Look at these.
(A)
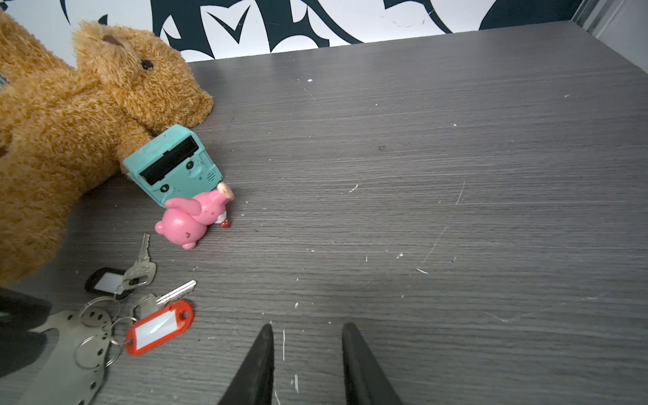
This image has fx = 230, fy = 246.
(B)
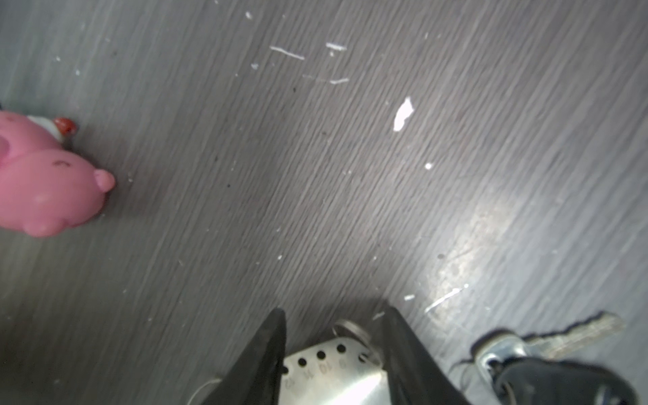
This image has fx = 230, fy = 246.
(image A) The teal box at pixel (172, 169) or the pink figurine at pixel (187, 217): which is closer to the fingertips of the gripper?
pink figurine
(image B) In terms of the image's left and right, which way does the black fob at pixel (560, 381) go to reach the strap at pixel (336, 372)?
left
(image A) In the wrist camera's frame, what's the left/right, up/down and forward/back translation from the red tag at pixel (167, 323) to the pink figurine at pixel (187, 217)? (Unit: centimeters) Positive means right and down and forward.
(0.3, -7.3, 2.2)
